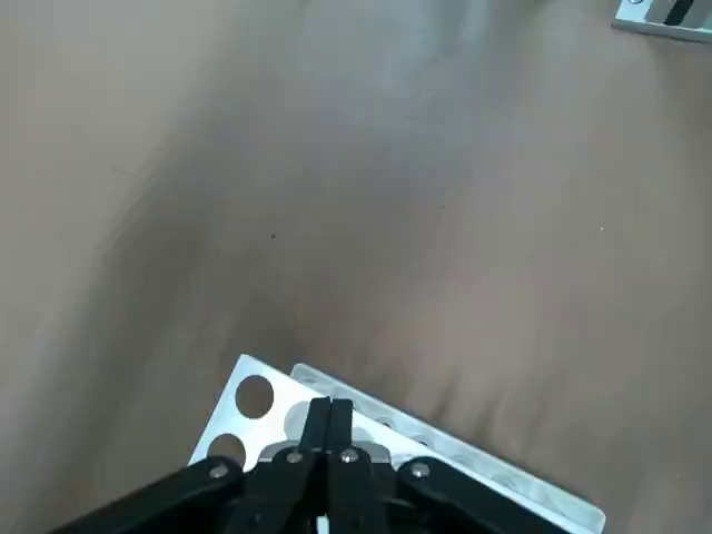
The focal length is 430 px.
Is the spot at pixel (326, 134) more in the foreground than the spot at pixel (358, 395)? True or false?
false
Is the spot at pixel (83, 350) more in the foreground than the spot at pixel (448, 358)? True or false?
false
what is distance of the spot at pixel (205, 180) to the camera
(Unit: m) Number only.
0.391
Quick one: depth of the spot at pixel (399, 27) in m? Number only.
0.385
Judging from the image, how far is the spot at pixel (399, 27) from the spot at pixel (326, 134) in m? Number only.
0.120
